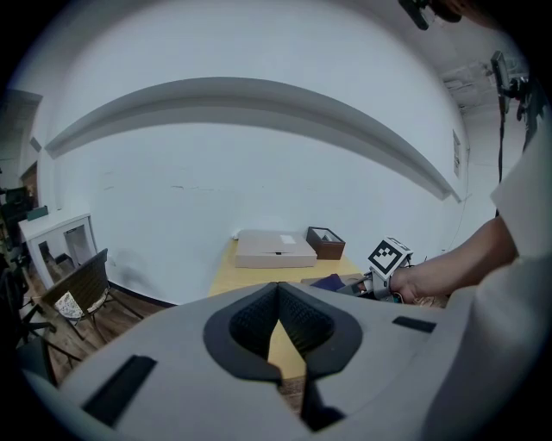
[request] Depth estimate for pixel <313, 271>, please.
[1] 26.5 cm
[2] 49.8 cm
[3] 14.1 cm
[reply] [2]
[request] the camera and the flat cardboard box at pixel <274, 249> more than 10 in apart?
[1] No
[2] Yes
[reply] [2]
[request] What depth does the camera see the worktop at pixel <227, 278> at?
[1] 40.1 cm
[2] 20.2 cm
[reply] [1]
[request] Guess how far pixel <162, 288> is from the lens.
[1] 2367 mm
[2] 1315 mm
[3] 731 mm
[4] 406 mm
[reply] [3]
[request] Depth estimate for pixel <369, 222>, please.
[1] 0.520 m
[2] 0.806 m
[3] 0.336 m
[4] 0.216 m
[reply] [2]
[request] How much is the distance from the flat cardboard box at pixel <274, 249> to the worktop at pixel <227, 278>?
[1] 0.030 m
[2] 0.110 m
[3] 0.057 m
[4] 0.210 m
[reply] [4]
